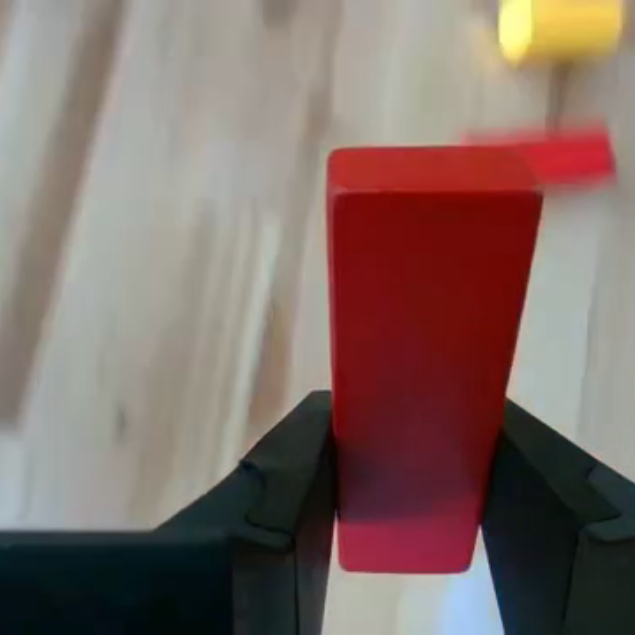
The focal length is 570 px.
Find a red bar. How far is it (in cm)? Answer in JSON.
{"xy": [431, 205], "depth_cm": 6.5}
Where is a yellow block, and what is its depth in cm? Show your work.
Pixel: (549, 29)
Edge pixels: (500, 31), (620, 31)
Apparent size = 620 − 500 = 120 px
Actual size ≈ 6.5 cm
Distance = focal length × actual size ÷ apparent size = 570 × 6.5 ÷ 120 = 30.9 cm
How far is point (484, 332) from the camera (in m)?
0.075
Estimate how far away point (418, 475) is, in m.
0.090
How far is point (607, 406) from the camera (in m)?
0.316
